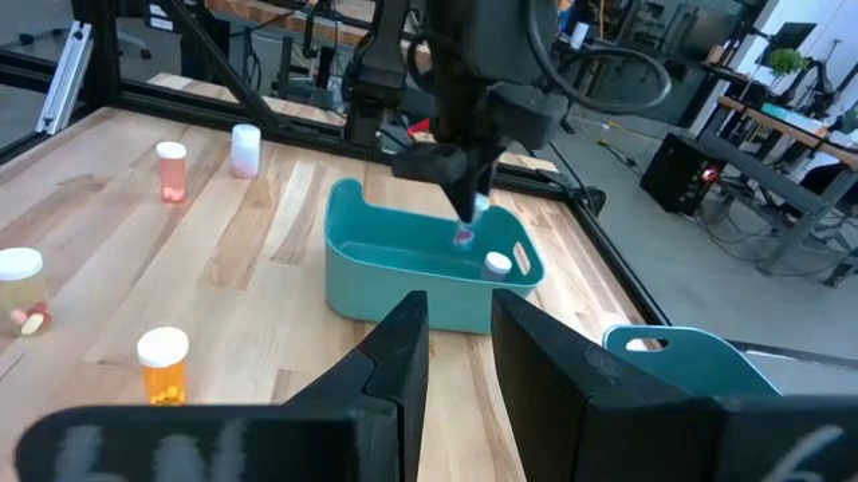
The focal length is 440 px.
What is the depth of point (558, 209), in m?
0.71
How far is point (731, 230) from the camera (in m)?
3.08
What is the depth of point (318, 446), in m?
0.04
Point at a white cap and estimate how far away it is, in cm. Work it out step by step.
Location: (162, 346)
Edge pixels: (162, 327), (162, 367)
Size in pixels = 367 - 327 = 40 px
Actual size ≈ 2.5 cm
Depth = focal length × actual size / size in pixels = 440 × 2.5 / 40 = 27.5 cm
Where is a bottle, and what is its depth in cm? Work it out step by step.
Location: (170, 151)
Edge pixels: (170, 142), (170, 202)
Size in pixels = 202 - 142 = 60 px
Actual size ≈ 6.4 cm
Depth = focal length × actual size / size in pixels = 440 × 6.4 / 60 = 46.9 cm
